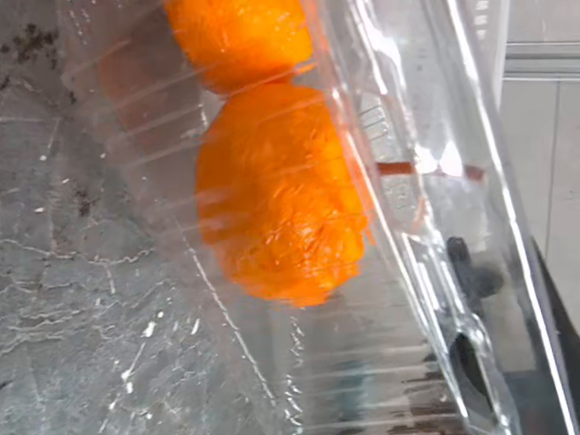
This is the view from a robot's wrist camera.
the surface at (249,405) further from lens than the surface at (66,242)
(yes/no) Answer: Yes.
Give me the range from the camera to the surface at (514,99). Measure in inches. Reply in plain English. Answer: It's about 29.2 inches away.
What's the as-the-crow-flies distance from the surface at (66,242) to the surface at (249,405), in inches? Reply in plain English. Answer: Roughly 7.2 inches.
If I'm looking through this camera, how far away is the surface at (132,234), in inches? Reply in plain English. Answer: The depth is 6.9 inches.
